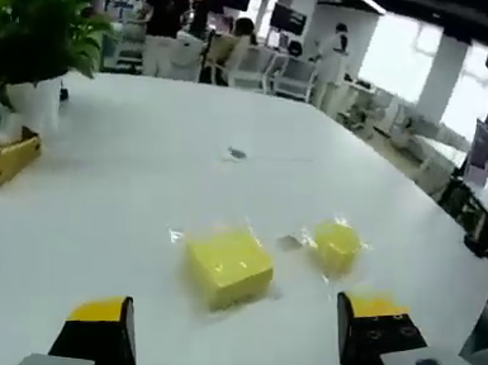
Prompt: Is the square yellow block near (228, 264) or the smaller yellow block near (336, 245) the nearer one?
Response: Comparing the square yellow block near (228, 264) with the smaller yellow block near (336, 245), the nearer to the camera is the square yellow block.

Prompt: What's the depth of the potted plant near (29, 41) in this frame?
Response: From the lens, the potted plant near (29, 41) is about 0.302 m away.

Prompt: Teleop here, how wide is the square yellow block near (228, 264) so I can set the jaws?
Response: The real width of the square yellow block near (228, 264) is roughly 0.102 m.

